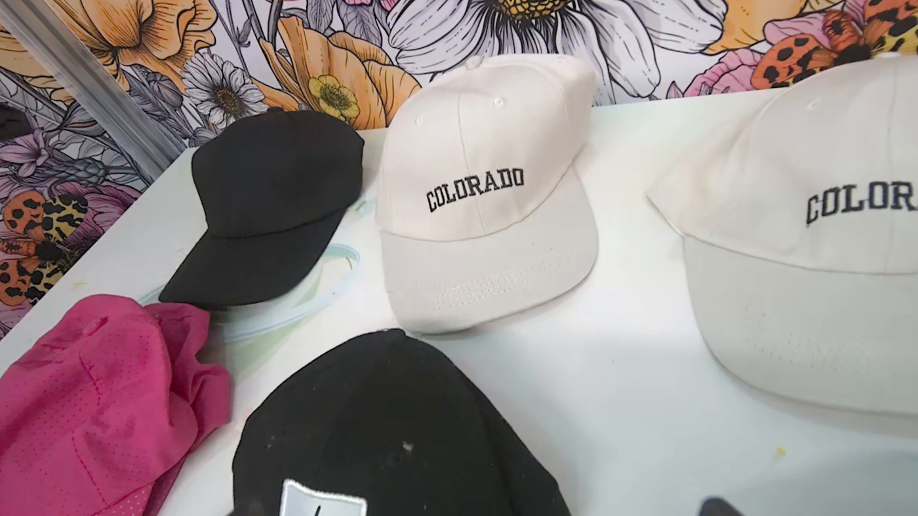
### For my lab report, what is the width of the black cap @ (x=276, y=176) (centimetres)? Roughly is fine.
14

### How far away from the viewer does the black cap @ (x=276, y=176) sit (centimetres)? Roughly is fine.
42

